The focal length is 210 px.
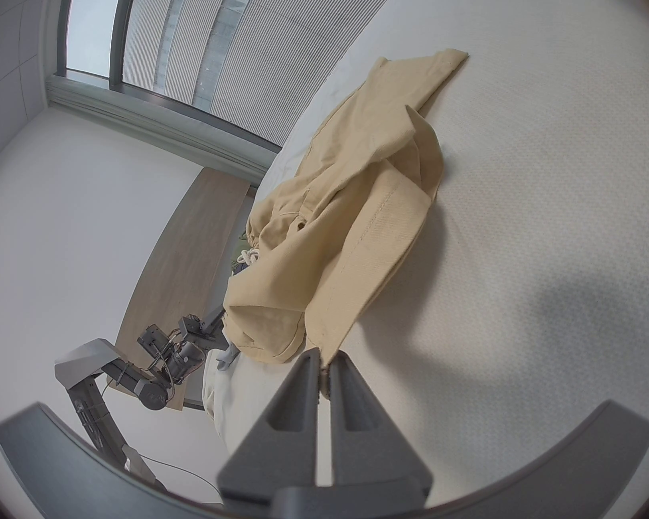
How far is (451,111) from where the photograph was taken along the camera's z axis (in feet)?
0.364

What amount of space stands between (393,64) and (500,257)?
0.928ft

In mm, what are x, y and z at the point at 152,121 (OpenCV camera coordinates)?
(-1271, -985, 1030)

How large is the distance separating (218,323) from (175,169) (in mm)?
1512

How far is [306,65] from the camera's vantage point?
991 millimetres

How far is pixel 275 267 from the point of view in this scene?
0.137 m

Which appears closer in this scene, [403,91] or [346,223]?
[346,223]

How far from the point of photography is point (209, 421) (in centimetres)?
78.6

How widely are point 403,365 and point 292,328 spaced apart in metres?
0.121

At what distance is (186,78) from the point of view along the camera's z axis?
39.29 inches

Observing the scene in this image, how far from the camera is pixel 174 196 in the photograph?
46.82 inches

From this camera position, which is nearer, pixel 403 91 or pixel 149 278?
pixel 403 91

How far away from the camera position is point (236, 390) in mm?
373

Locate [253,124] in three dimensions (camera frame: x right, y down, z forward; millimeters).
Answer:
(-548, -1036, 1352)

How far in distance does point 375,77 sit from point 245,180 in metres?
1.460

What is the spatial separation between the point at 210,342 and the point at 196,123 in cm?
150.1

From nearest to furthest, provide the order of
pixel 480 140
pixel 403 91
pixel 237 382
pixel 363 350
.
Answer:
1. pixel 480 140
2. pixel 363 350
3. pixel 403 91
4. pixel 237 382

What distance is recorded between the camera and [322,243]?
13.0 cm

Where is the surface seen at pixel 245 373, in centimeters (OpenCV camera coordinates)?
(-14.8, 21.7, 35.3)

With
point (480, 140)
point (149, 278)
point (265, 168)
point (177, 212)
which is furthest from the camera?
point (265, 168)

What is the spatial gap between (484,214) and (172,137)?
6.057 ft

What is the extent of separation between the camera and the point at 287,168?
0.600 meters

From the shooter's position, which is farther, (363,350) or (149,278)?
(149,278)
